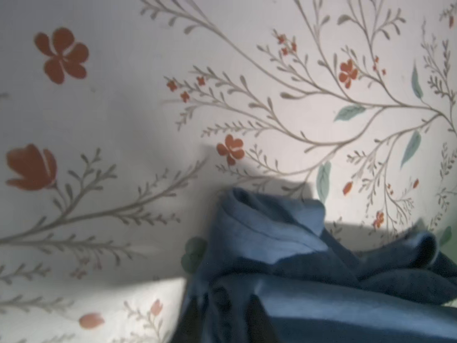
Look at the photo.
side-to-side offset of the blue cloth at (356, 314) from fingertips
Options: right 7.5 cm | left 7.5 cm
right 7.5 cm

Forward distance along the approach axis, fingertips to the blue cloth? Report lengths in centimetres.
1.2 cm.

